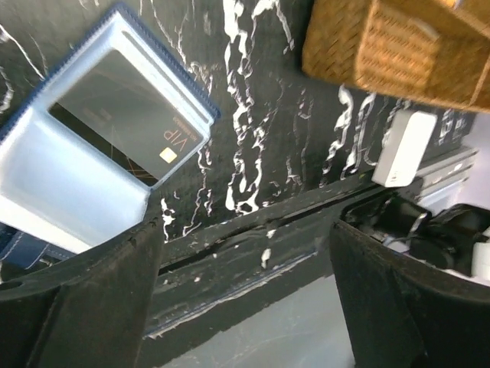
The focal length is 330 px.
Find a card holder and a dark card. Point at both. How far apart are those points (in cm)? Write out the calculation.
Card holder: pixel (108, 128), depth ≈ 20.5 cm
Dark card: pixel (114, 109), depth ≈ 20.1 cm
Difference in the image plane ≈ 1.2 cm
Depth difference = 20.5 - 20.1 = 0.4 cm
Total distance = √(difference in the image plane² + depth difference²) = √(1.2² + 0.4²) = 1.3 cm
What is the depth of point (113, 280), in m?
0.096
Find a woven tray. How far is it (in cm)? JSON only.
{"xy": [423, 51], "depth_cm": 41.0}
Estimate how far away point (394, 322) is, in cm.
8.2
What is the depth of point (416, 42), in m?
0.392
